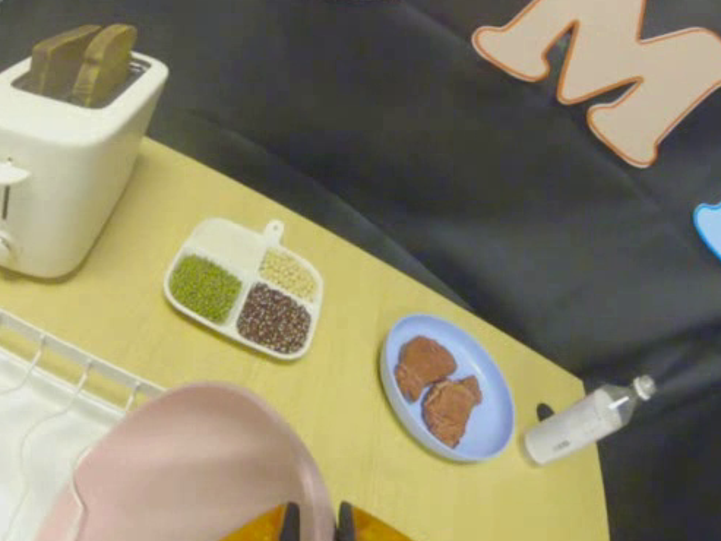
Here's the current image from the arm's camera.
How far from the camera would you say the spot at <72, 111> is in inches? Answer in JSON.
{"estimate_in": 11.8}
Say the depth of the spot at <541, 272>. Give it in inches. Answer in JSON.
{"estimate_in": 31.7}
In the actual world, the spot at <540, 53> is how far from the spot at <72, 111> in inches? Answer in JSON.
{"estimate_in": 23.7}
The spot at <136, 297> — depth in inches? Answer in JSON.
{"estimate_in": 17.0}
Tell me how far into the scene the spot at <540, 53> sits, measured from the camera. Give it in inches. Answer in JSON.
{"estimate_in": 23.4}
